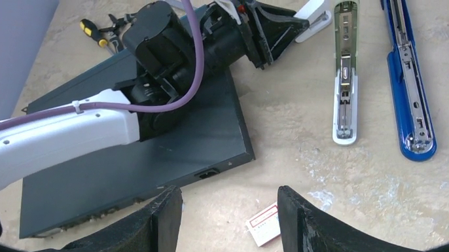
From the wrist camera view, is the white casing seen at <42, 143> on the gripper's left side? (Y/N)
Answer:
Y
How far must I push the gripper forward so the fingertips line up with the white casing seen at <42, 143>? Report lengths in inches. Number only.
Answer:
4.9
